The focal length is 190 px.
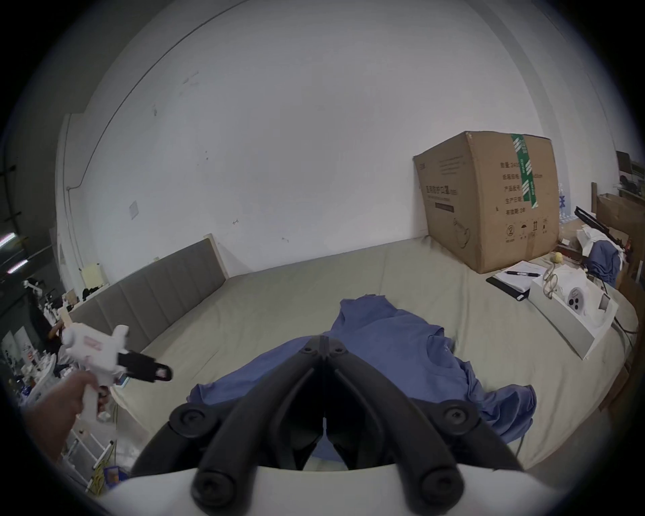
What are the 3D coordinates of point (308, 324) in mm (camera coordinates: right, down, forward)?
(-45, 210, 585)

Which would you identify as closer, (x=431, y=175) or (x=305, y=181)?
(x=431, y=175)

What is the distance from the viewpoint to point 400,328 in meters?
0.41

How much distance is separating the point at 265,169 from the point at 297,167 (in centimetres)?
21.7

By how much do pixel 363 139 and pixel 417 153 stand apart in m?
0.34

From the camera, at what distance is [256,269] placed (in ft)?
4.56

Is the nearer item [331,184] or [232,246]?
[331,184]

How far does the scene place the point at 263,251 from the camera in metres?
1.32

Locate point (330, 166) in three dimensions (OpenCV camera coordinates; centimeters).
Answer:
(4.9, -55.6, 106.6)

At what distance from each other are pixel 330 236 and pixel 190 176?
1.22 m

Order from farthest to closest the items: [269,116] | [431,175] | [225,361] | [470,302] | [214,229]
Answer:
1. [214,229]
2. [269,116]
3. [431,175]
4. [225,361]
5. [470,302]

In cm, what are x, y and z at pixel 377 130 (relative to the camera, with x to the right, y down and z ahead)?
(32.6, -76.0, 94.5)

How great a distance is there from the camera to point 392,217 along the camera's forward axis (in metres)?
1.11

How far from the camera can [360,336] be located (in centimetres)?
43.6

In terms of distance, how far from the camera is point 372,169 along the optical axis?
3.394 feet

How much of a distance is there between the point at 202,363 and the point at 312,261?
2.822 ft

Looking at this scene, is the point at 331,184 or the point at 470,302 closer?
the point at 470,302

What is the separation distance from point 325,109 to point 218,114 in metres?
0.81

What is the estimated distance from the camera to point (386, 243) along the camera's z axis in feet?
3.82

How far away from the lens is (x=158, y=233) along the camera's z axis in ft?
4.75

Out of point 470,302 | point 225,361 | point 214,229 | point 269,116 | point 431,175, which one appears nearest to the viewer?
point 470,302

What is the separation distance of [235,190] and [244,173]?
0.14 meters

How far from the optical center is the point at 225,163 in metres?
1.14
